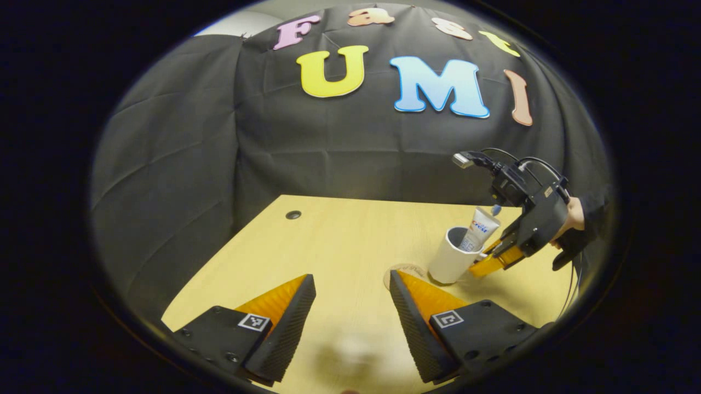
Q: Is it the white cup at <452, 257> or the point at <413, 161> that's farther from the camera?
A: the point at <413, 161>
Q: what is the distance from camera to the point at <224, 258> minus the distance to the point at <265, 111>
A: -10.7 in
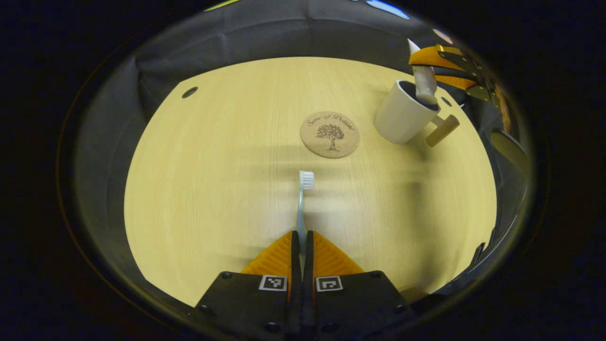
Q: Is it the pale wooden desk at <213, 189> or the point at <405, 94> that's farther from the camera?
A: the pale wooden desk at <213, 189>
